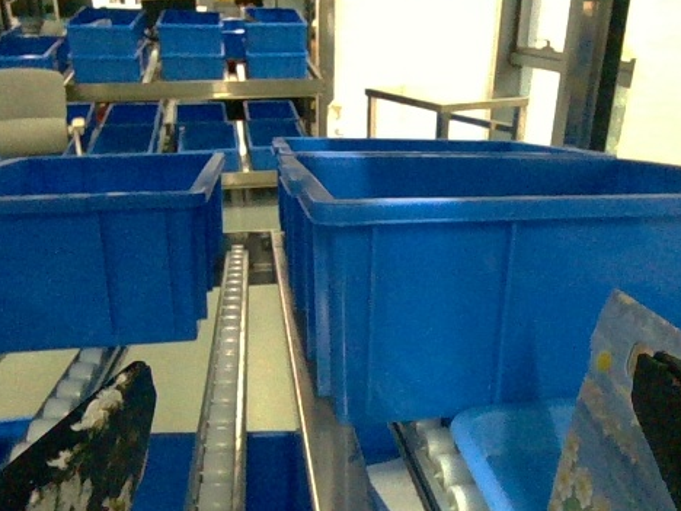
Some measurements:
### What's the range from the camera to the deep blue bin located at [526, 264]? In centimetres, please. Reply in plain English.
The distance from the camera to the deep blue bin located at [526, 264] is 41.5cm.

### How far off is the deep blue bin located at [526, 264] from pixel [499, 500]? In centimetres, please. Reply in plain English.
A string stretched from pixel [499, 500] to the deep blue bin located at [526, 264] would measure 16.1cm.

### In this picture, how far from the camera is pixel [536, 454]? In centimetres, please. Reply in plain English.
From where the picture was taken, pixel [536, 454] is about 42.6cm away.

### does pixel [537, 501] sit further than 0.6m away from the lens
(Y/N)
N

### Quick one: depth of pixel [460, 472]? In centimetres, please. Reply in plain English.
The distance from the camera to pixel [460, 472] is 40.9cm.

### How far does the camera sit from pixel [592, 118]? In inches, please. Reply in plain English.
Seen from the camera, pixel [592, 118] lies at a depth of 35.0in.

